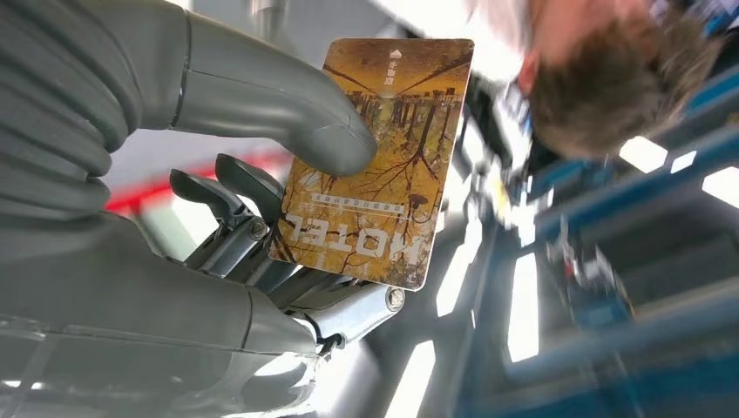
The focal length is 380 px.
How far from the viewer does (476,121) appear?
188.4 centimetres

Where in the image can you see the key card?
(384, 165)

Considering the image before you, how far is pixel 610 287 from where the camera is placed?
207.4cm

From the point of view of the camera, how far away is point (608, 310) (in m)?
2.11

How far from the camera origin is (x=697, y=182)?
315.4cm

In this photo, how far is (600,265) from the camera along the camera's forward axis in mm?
2045

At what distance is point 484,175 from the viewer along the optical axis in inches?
75.18

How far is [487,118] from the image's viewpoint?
6.184ft

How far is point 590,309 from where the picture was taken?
215.8 cm
